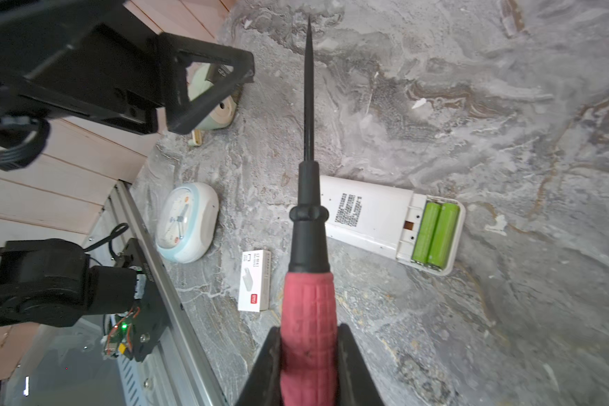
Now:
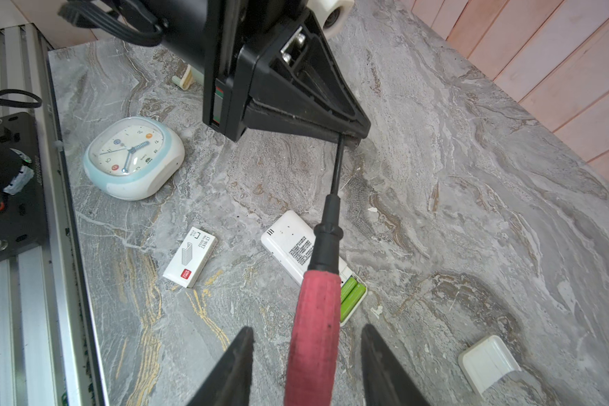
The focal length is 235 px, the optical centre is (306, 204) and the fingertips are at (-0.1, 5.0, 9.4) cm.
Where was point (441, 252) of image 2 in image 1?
[573, 73]
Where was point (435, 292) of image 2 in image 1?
[600, 138]
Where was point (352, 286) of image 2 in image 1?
[435, 214]
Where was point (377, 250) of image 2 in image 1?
[453, 146]
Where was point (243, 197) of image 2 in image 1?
[275, 197]
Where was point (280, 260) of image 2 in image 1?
[332, 236]
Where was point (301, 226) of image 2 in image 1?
[336, 185]
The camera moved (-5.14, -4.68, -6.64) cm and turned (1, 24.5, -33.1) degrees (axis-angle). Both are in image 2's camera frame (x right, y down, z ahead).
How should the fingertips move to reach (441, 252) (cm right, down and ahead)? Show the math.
Match in image 1: (573, 73)
Lens distortion: small, but non-square pixels can throw off triangulation
Depth by eye ≈ 29.8 cm
Right of the camera ≈ 17.2 cm
Down from the camera ≈ 5.8 cm
Offset = (right, down, depth) − fingertips = (17.2, 5.8, 29.8) − (-0.1, 5.0, 9.4) = (17.3, 0.8, 20.4) cm
Is that point where the fingertips would close? no
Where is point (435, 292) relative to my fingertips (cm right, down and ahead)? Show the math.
Match in image 1: (600, 138)
Lens distortion: small, but non-square pixels can throw off triangulation
Depth by eye ≈ 27.7 cm
Right of the camera ≈ 15.3 cm
Down from the camera ≈ 9.8 cm
Offset = (right, down, depth) − fingertips = (15.3, 9.8, 27.7) − (-0.1, 5.0, 9.4) = (15.4, 4.8, 18.3) cm
Is that point where the fingertips would close? no
